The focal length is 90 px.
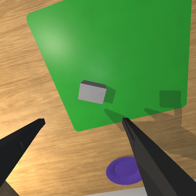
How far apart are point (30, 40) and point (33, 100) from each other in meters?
0.17

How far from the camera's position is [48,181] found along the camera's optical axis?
1.404ft

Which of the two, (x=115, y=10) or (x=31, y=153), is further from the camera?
(x=31, y=153)

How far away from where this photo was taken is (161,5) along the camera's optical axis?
0.688 ft

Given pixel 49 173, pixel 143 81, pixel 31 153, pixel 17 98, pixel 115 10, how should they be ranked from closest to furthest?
pixel 115 10, pixel 143 81, pixel 17 98, pixel 31 153, pixel 49 173

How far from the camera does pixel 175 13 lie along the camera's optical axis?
215mm

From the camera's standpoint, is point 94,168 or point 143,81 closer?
point 143,81

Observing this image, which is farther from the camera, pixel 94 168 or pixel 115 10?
pixel 94 168

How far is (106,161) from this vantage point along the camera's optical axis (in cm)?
38.2

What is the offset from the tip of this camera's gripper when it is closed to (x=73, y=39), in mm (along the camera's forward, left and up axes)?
(113, 46, 182)

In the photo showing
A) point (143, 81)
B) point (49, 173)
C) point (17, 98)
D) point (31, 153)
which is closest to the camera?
point (143, 81)

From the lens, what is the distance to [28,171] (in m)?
0.41

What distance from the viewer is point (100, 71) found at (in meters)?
0.26

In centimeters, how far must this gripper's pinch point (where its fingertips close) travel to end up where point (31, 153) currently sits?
40.6

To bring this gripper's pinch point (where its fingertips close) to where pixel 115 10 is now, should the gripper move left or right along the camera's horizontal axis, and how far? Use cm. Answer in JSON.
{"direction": "right", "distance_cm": 6.0}

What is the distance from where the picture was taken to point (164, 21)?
220 mm

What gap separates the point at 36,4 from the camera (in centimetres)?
21.1

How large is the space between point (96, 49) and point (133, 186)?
62.2 cm

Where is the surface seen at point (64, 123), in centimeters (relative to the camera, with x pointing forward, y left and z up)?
(32.1, 11.9, -9.3)

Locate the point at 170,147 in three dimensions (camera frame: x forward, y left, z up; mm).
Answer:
(355, -287, -195)

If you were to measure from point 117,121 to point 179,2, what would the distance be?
13.64 inches

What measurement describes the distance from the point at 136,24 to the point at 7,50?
13.61 inches

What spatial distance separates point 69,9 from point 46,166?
1.855ft

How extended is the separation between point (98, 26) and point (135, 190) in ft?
2.25

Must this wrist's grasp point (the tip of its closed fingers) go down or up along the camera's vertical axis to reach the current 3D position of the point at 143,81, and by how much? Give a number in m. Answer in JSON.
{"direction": "up", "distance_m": 0.079}

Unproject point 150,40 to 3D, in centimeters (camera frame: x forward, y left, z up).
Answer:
(23.3, -13.6, 15.0)

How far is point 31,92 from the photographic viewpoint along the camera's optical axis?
282 millimetres
